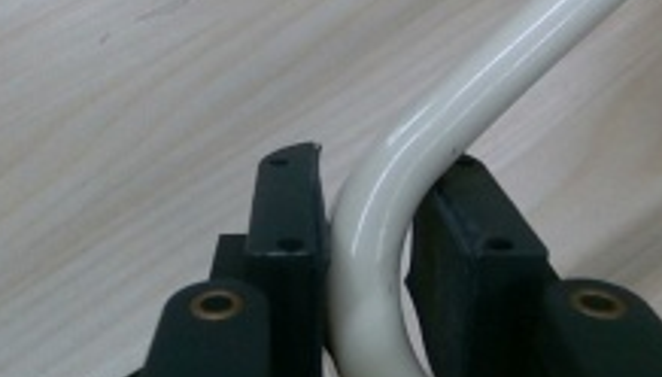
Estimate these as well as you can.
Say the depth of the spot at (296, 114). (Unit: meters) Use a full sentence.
The camera is separated from the spot at (296, 114) by 0.23 m.

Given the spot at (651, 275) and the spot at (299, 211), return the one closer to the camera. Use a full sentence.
The spot at (651, 275) and the spot at (299, 211) differ in depth, and the closer of them is the spot at (299, 211).

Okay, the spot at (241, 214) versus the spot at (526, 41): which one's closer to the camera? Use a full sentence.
Of the spot at (241, 214) and the spot at (526, 41), nearest the camera position is the spot at (526, 41).

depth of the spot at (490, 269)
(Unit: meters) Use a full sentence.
Looking through the camera, the spot at (490, 269) is about 0.08 m away.

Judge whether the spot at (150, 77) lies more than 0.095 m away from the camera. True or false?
true

